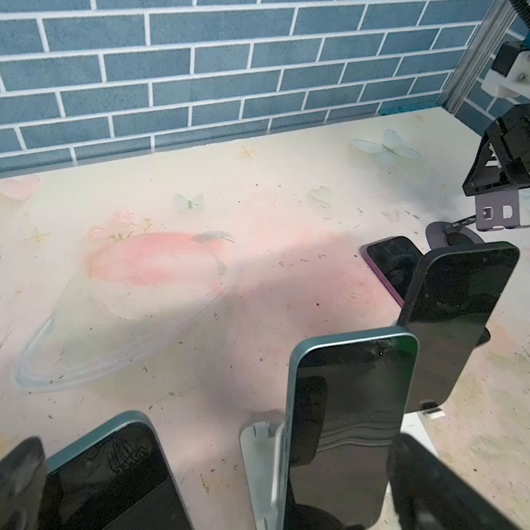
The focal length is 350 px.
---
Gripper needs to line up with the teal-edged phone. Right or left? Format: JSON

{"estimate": "left"}

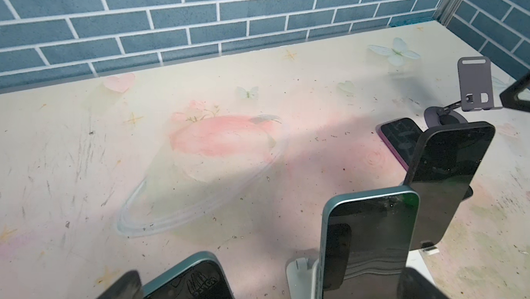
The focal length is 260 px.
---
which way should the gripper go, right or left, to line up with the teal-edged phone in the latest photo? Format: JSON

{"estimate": "right"}

